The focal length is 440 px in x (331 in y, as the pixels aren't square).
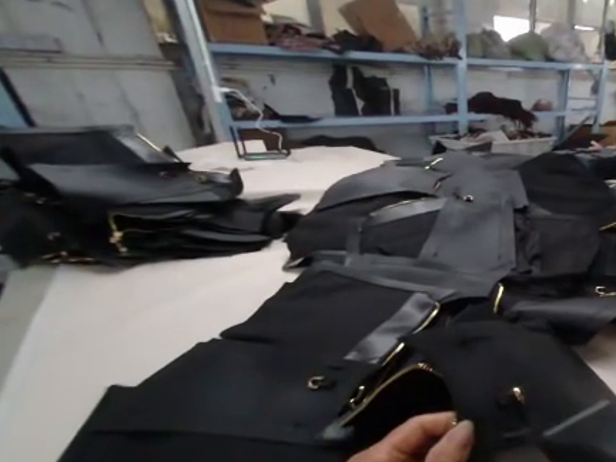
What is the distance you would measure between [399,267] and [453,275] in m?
0.091

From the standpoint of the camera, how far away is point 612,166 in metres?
1.797

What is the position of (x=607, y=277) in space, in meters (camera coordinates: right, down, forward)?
(0.442, 0.092, 0.582)

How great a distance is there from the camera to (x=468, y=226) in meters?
0.698

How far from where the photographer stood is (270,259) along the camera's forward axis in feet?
3.232

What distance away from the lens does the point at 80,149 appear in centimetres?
121.8

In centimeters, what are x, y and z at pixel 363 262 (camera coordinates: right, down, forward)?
(8.0, 6.3, 72.8)

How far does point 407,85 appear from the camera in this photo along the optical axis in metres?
4.156

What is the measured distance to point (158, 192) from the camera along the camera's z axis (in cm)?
115.9

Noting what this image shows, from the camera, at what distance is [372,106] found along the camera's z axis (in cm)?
423.8

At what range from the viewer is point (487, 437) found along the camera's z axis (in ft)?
0.762

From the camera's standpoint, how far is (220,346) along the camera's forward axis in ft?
2.031

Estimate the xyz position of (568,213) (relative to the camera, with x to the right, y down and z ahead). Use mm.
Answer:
(432, -50, 693)
